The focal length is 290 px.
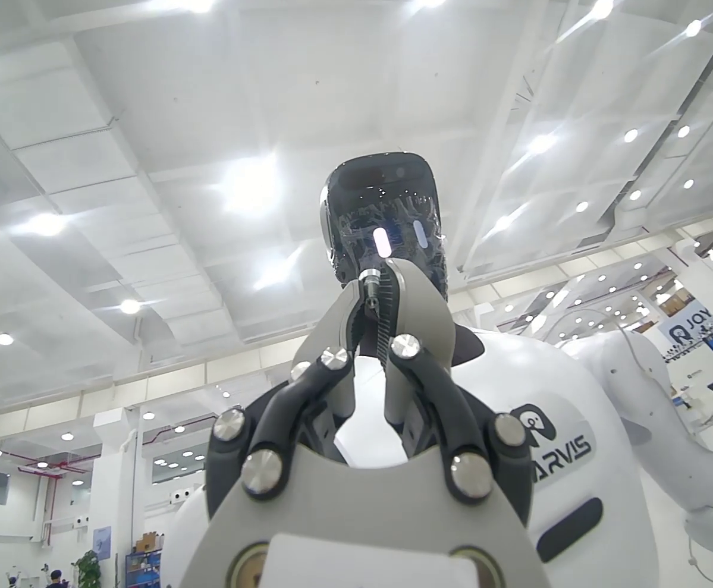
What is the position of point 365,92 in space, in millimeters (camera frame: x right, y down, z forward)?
(124, -2140, 2838)

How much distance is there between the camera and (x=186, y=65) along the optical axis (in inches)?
96.22

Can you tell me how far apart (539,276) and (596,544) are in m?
6.054

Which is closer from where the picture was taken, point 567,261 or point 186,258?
point 186,258

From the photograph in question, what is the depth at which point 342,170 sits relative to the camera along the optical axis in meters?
0.332

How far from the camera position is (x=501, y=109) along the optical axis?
119.35 inches

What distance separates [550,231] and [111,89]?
20.531 feet

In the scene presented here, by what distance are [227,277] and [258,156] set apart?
6.059 ft

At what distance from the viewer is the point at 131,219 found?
3302 millimetres

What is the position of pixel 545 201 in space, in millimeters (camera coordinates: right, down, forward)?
(3009, -1463, 4239)

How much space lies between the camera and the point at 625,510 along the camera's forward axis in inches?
8.42

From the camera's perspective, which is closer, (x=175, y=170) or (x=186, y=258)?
(x=175, y=170)

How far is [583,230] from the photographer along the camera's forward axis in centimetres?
480.5

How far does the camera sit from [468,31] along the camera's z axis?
8.349 feet

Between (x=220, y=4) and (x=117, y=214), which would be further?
(x=117, y=214)

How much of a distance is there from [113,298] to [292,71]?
3970mm

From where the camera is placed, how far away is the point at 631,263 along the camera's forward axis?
5.091m

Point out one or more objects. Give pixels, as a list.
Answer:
- small bolt (369, 289)
